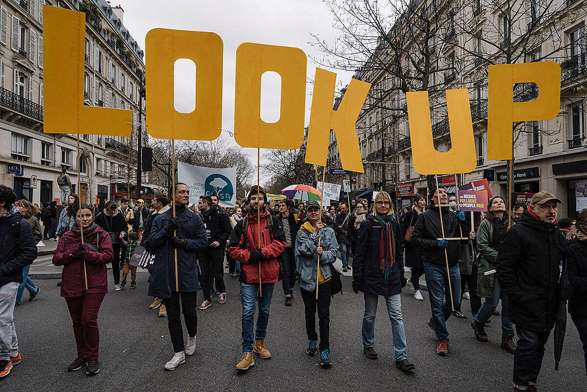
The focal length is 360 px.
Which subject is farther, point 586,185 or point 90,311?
point 586,185

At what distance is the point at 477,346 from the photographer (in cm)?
449

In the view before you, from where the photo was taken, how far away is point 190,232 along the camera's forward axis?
4133 mm

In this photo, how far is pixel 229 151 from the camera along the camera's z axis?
48531 mm

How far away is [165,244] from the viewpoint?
13.2 feet

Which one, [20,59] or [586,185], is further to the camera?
[20,59]

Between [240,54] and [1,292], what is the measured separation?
3.61m

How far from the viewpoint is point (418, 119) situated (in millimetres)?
5215

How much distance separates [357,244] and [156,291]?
2.30m

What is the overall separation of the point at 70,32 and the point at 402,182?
110ft

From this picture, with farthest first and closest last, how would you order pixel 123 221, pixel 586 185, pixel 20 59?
pixel 20 59
pixel 586 185
pixel 123 221

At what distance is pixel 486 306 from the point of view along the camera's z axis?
4.63m

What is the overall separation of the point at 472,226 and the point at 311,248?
255 cm

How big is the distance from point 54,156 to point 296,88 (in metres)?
29.8

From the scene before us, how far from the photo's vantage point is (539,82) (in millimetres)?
4996

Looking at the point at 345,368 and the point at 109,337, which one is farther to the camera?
the point at 109,337

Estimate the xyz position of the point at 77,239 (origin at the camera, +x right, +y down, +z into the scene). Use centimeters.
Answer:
(-240, 48, 403)

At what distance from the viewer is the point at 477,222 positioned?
326 inches

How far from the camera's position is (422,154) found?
17.1 ft

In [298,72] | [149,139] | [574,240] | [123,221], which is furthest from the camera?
[149,139]

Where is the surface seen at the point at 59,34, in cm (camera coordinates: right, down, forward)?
(-251, -174, 391)

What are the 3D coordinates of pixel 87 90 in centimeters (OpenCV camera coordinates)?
(-1888, -961, 3328)

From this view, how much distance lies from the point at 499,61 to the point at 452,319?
2023 centimetres
